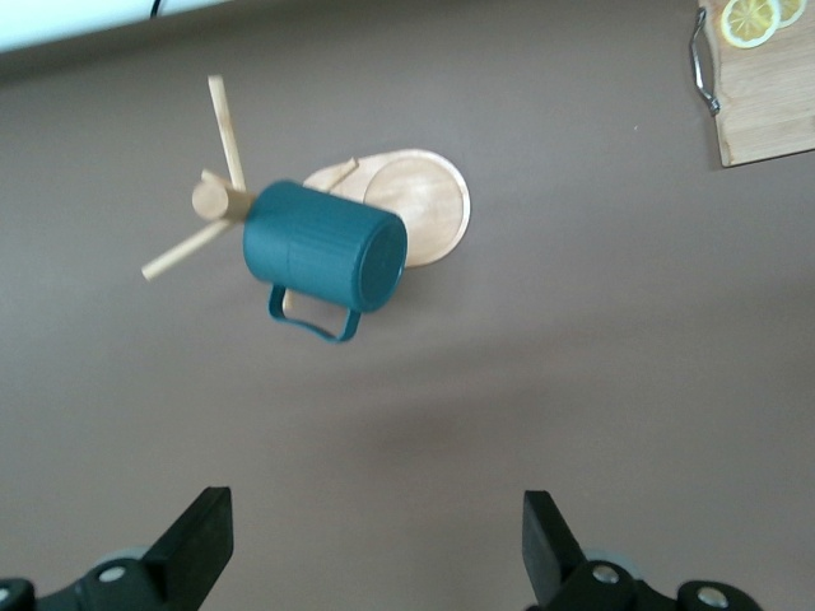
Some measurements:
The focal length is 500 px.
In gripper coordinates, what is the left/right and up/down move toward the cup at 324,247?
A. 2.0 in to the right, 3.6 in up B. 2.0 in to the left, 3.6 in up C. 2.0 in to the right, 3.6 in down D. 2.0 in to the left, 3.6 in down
B
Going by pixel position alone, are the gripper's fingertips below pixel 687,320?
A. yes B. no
A
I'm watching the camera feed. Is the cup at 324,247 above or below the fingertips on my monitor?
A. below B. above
B
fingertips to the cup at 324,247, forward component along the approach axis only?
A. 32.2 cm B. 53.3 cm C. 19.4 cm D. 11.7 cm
C
